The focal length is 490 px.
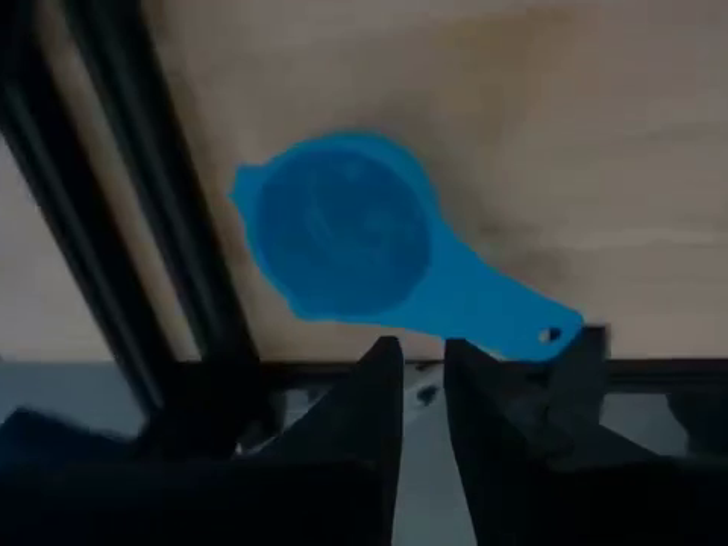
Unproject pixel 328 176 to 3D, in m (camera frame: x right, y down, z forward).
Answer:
(-0.013, -0.036, 0.183)

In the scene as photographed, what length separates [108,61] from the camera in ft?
0.676

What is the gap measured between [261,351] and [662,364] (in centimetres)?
20.5

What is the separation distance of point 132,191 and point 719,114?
25.0 centimetres

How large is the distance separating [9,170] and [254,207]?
15.3 centimetres

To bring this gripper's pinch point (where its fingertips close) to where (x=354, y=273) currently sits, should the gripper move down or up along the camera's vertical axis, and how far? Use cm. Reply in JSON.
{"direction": "up", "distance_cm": 2.0}

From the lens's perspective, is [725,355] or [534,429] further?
[725,355]

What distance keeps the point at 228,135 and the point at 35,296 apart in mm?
167

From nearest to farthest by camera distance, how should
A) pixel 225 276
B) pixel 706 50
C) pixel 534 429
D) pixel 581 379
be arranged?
1. pixel 534 429
2. pixel 706 50
3. pixel 581 379
4. pixel 225 276

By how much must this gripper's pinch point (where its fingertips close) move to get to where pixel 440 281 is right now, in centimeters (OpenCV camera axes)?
(1.5, -1.7, 7.7)

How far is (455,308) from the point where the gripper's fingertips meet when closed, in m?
0.084

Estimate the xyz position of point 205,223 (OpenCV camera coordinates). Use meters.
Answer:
(-0.078, -0.024, 0.245)

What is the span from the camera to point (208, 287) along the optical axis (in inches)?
9.94

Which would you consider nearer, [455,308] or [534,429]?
[534,429]

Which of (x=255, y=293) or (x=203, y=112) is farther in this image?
(x=255, y=293)

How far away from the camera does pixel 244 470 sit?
3.5 cm

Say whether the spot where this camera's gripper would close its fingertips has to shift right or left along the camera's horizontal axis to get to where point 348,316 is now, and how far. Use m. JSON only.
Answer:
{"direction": "left", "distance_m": 0.021}

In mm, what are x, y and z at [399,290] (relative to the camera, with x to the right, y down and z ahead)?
(14, 7, 191)

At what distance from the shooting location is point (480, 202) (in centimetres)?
20.8

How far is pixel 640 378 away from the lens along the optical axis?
0.747 feet

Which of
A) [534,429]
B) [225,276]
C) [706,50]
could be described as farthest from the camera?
[225,276]

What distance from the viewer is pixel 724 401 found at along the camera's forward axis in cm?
21.8

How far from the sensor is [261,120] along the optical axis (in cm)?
21.6

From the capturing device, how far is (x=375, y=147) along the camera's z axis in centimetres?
18.1

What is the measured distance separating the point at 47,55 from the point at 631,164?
25.1cm

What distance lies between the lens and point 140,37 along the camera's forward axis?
0.206m

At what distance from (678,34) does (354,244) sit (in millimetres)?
135
